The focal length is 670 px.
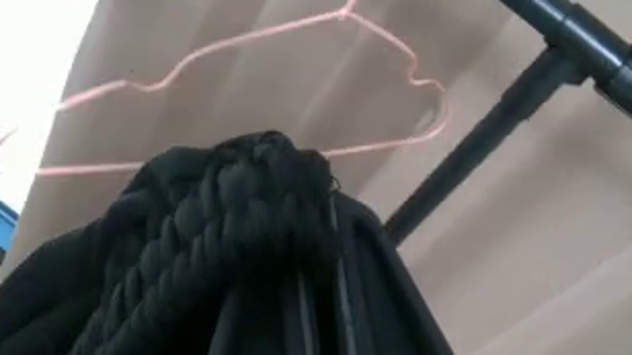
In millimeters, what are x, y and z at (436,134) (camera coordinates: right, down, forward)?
(123, -42, 709)

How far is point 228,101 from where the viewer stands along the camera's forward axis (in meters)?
0.806

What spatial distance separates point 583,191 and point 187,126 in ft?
1.546

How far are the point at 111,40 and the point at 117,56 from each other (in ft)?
0.076

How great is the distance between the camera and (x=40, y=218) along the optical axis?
3.303ft

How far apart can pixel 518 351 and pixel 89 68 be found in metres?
0.656

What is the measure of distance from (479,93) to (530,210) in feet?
0.539

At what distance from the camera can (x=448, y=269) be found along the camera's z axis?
841 mm

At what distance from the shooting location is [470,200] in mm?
781

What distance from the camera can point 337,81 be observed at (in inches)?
29.25

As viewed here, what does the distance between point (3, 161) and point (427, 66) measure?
3.513ft

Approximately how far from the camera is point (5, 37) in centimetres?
123.7

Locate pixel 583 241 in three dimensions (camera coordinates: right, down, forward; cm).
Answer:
(28.7, 7.0, 73.8)

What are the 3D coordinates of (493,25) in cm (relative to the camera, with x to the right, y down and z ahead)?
(15.9, -13.5, 63.5)

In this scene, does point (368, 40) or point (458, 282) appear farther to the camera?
point (458, 282)

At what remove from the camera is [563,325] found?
0.800 metres

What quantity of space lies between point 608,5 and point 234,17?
0.371m

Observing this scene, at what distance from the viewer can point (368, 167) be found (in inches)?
30.45

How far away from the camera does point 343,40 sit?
71.9 centimetres
